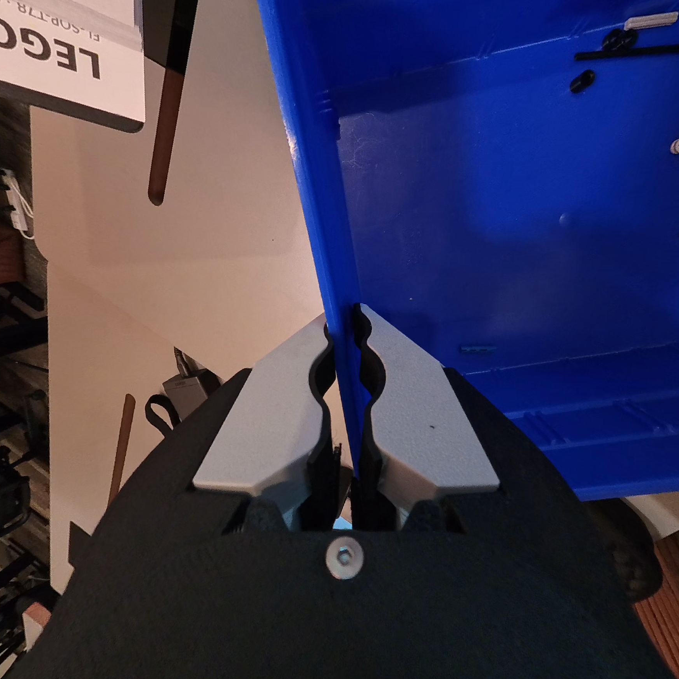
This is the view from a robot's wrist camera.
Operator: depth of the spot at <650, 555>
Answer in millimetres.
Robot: Around 253 millimetres
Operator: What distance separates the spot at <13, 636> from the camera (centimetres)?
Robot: Around 328.7 centimetres
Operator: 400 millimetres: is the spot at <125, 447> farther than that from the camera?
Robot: Yes
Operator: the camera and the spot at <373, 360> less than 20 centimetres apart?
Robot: Yes
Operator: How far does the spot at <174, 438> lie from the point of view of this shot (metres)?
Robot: Around 0.074 metres
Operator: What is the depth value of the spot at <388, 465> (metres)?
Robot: Around 0.068 metres
